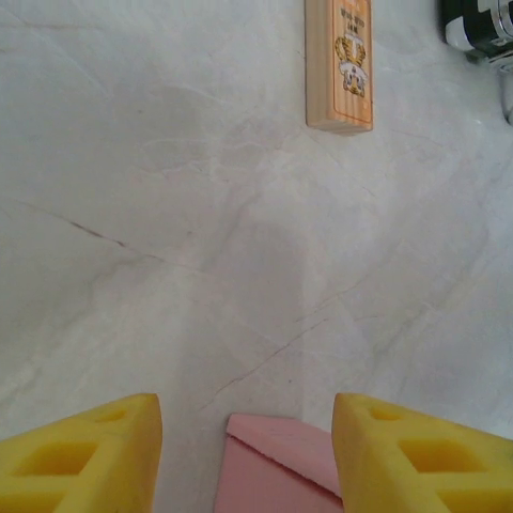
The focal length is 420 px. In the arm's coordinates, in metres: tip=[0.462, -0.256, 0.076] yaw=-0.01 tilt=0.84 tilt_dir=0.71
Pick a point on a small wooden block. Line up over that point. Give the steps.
Small wooden block: pixel (338, 24)
Where the gripper would land: (138, 377)
Error right in the image ≈ 0.077 m
Error up in the image ≈ 0.138 m
Image right, in the arm's axes = (cos(yaw), sin(yaw)) = (cos(-0.01), sin(-0.01)) = (1.000, -0.010)
Image up, in the arm's axes = (-sin(yaw), cos(yaw)) = (0.010, 1.000)
Move = error right * image right + error up * image up = 0.077 * (1.000, -0.010) + 0.138 * (0.010, 1.000) = (0.078, 0.137) m
Goal = tip + move = (0.462, -0.256) + (0.078, 0.137) = (0.540, -0.119) m
Distance to move = sqrt(0.078^2 + 0.137^2) = 0.158 m
Already lined up (within 0.02 m)? 0.158 >= 0.02, so no
